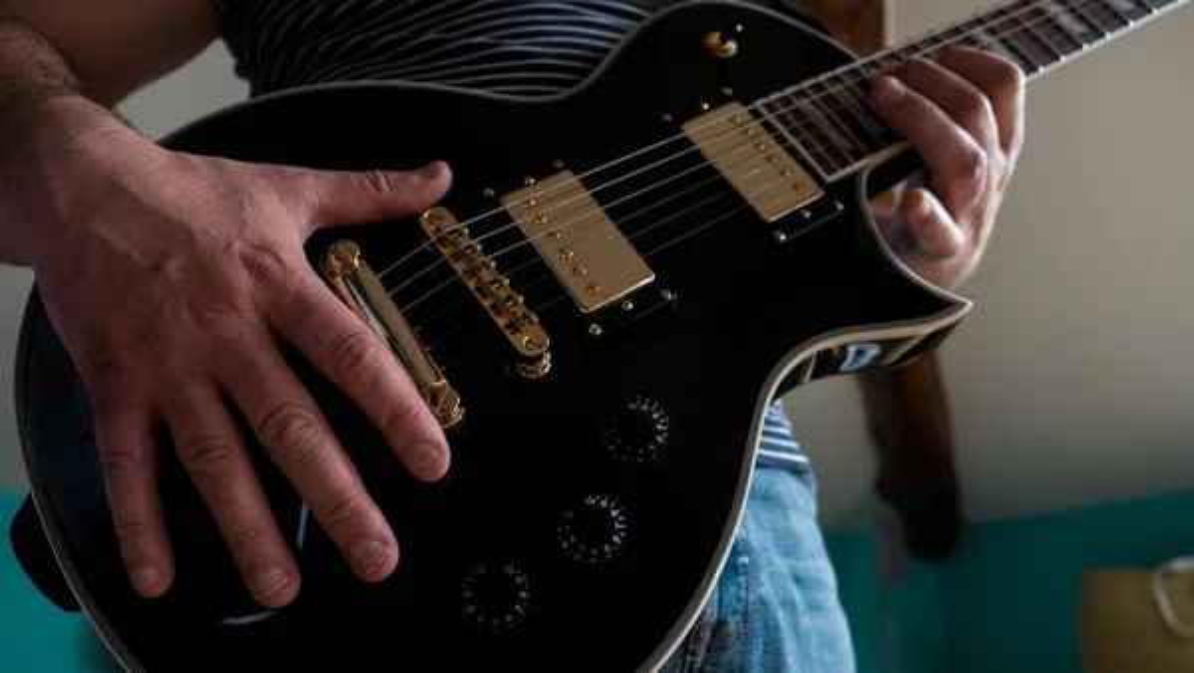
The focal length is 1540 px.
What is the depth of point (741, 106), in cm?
77.8
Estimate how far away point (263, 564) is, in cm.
58.5
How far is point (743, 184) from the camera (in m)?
0.74
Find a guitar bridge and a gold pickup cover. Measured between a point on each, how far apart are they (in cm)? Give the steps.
Guitar bridge: at (391, 327), depth ≈ 63.8 cm
Gold pickup cover: at (578, 241), depth ≈ 69.0 cm
Difference in the image plane ≈ 8.6 cm
Depth difference = 69.0 − 63.8 = 5.2 cm
Total distance = √(difference in the image plane² + depth difference²) = √(8.6² + 5.2²) = 10.0 cm
